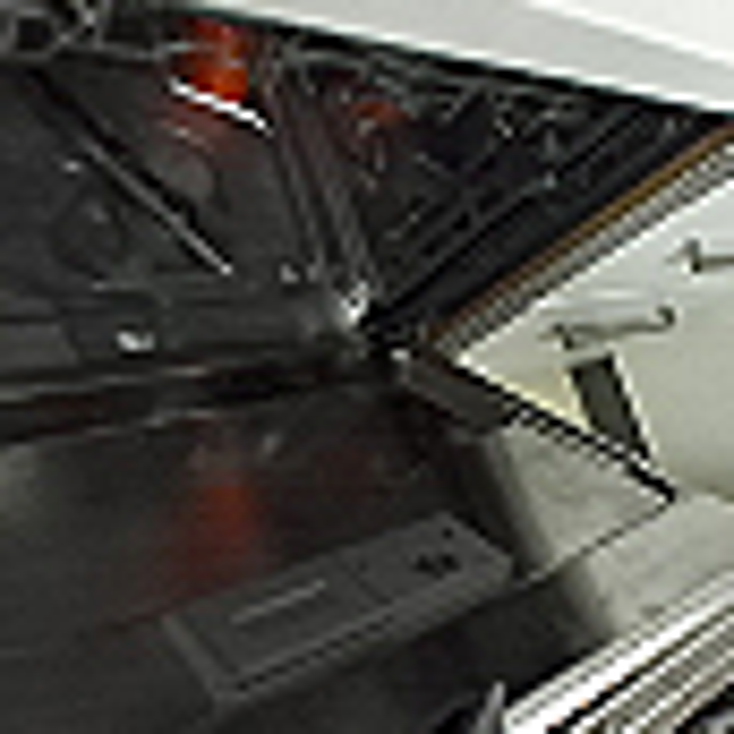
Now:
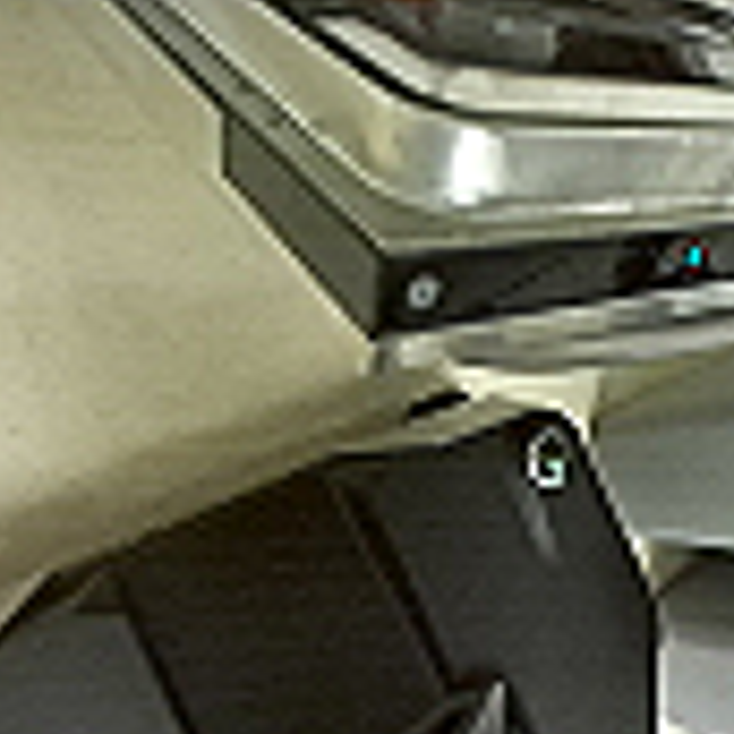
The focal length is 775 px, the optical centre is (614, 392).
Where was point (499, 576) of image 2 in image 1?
out of view
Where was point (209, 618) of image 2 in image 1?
out of view
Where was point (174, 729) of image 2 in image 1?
out of view
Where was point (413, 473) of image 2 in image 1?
out of view
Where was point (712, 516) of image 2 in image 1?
out of view
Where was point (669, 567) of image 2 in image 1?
out of view
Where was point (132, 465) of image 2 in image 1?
out of view
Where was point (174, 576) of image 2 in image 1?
out of view
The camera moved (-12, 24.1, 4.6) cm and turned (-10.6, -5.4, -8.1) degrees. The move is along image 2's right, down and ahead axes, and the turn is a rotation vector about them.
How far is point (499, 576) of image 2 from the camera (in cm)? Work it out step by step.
Match in image 1: out of view, so can't triangulate
Depth by eye ≈ 69.4 cm
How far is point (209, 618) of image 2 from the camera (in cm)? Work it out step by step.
Match in image 1: out of view, so can't triangulate
Depth by eye ≈ 58.9 cm
